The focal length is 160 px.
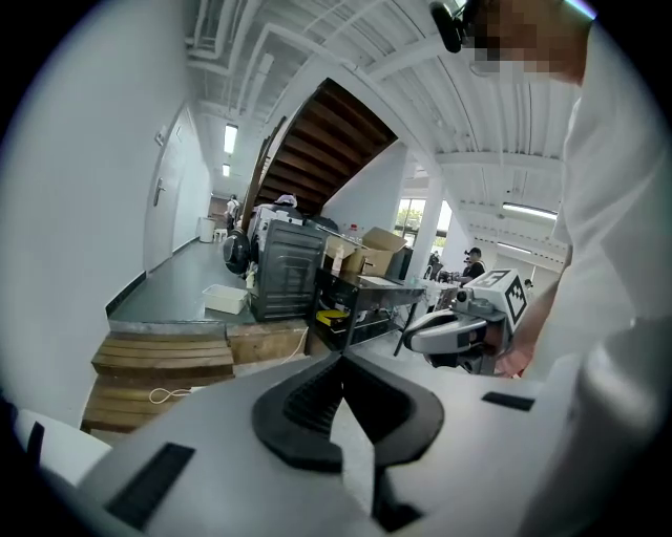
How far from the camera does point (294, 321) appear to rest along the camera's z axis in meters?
1.410

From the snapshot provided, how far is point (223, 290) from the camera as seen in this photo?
1.381 metres

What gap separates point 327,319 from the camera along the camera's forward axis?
56.91 inches

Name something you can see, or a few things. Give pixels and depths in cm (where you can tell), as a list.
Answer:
- white tub [227, 298]
- dark grey machine [285, 266]: 125.0 cm

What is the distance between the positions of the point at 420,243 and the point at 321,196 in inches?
80.07

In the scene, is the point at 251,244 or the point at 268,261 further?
the point at 251,244

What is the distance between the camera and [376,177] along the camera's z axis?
7.138 feet

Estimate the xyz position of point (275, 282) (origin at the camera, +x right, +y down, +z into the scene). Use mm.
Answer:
(-507, 87, 1236)

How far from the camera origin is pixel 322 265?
1469mm

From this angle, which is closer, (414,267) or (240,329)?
(240,329)

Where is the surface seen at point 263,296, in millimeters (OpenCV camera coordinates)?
(-606, 198, 1201)

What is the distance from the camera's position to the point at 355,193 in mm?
2480

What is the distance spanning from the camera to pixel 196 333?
96.3 centimetres

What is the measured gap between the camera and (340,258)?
4.406 ft

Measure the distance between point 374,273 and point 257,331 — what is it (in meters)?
1.236

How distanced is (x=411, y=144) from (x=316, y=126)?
4.254ft

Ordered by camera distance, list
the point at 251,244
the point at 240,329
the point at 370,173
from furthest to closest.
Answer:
the point at 370,173 → the point at 251,244 → the point at 240,329

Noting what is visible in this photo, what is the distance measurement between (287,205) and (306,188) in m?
1.073
